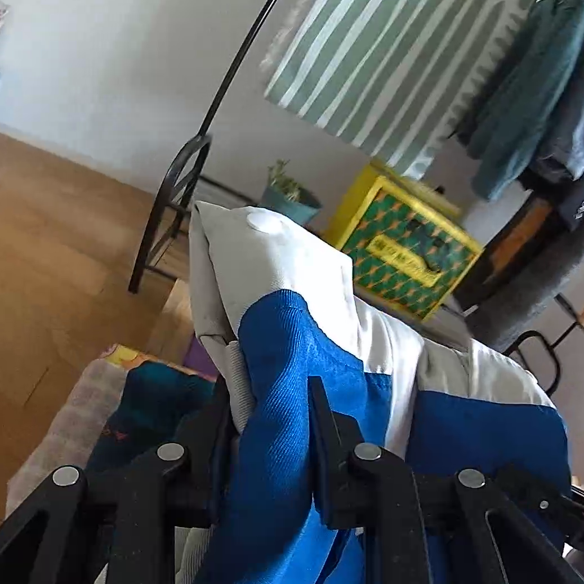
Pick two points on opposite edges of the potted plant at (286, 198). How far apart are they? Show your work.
True size ≈ 14.5 cm
Endpoints: (268, 175), (306, 223)
Apparent size = √((306 − 268)² + (223 − 175)²) = 61 px
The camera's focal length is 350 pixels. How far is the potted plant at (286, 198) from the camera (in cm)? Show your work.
Depth = focal length × true size ÷ apparent size = 350 × 14.5 ÷ 61 = 83.2 cm
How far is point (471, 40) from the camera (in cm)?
51.0
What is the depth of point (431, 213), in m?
0.715
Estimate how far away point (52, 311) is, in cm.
68.8
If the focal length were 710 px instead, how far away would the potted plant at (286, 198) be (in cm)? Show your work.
Depth = focal length × true size ÷ apparent size = 710 × 14.5 ÷ 61 = 168.8 cm
